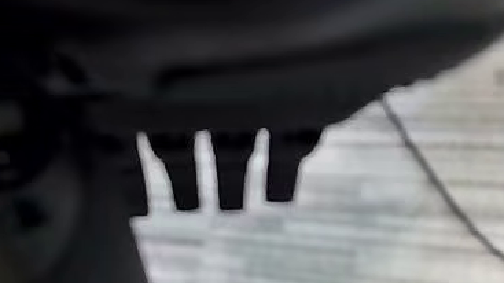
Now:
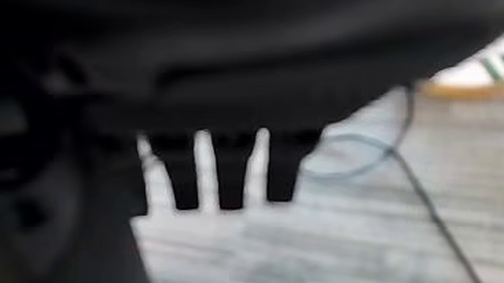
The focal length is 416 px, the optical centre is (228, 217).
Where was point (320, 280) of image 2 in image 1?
[297, 219]
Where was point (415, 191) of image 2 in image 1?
[388, 117]
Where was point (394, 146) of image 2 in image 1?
hidden
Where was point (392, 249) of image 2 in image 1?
[366, 179]
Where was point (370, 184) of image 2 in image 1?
hidden
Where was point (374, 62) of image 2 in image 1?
on the gripper
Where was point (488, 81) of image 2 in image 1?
out of view
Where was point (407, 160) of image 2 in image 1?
hidden
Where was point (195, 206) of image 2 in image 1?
on the gripper
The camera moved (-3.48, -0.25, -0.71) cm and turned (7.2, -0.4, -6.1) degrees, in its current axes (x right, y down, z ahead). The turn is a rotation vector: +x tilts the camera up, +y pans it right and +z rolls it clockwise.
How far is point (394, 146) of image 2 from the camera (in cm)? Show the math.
Match in image 1: hidden, so can't triangulate
Depth by eye ≈ 67.4 cm
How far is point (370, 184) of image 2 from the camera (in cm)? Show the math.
Match in image 1: hidden, so can't triangulate
Depth by eye ≈ 65.1 cm
